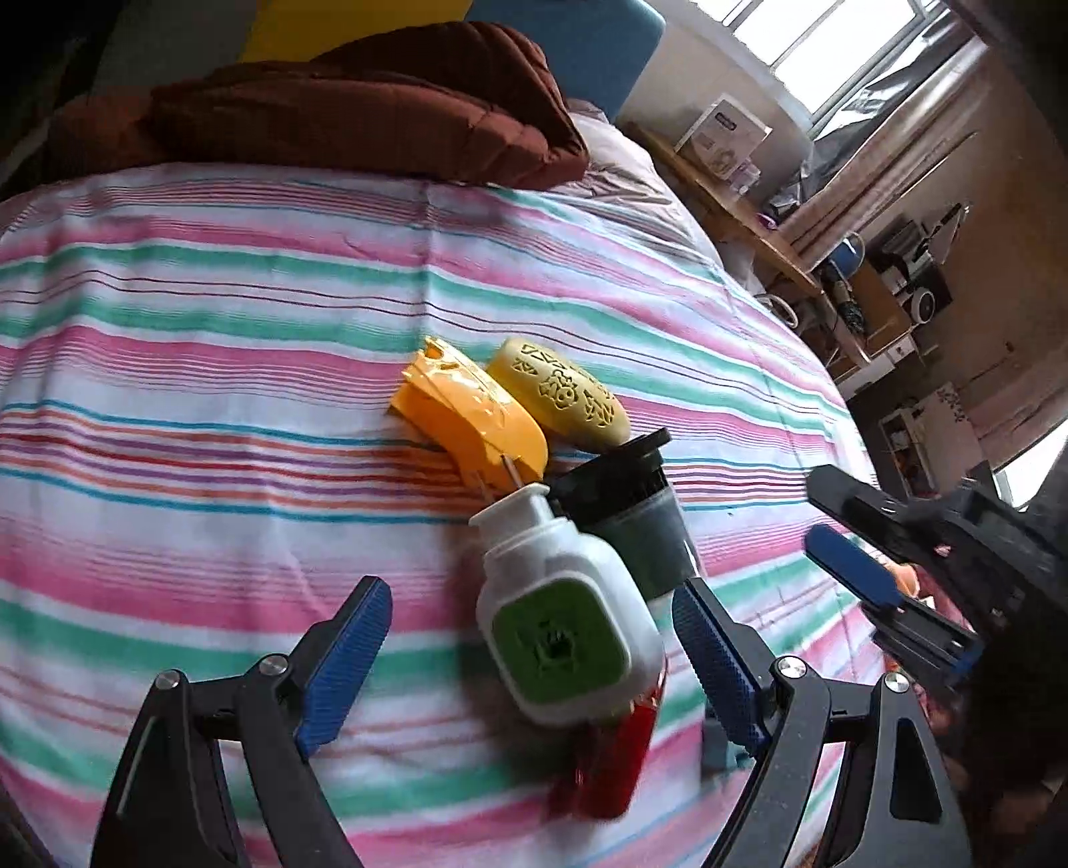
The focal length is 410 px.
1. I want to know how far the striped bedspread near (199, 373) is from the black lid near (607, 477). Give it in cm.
16.5 centimeters
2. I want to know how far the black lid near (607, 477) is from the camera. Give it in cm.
14.1 centimeters
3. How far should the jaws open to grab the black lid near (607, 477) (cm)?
2.1 centimeters
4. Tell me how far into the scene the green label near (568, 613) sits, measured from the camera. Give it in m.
0.112 meters
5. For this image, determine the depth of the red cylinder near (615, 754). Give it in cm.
11.5 centimeters
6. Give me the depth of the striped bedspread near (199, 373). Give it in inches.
4.8 inches
